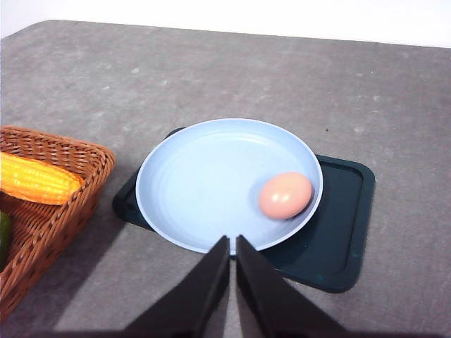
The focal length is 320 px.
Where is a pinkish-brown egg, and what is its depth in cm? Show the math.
Location: (285, 194)
Endpoints: (259, 195), (311, 195)
Size in pixels = 311 − 259 = 52 px
Real size ≈ 5.0 cm
Depth = focal length × real size / size in pixels = 320 × 5.0 / 52 = 30.8 cm
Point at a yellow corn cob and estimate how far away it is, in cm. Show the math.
Location: (35, 179)
Endpoints: (34, 202), (43, 161)
Size in pixels = √((43 − 34)² + (202 − 161)²) = 42 px
Real size ≈ 4.4 cm
Depth = focal length × real size / size in pixels = 320 × 4.4 / 42 = 33.5 cm
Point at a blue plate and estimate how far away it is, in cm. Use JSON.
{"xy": [204, 183], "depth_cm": 36.5}
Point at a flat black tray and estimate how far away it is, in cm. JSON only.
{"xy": [344, 218], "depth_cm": 32.4}
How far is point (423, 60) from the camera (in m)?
0.543
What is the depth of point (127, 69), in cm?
60.2
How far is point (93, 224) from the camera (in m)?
0.347
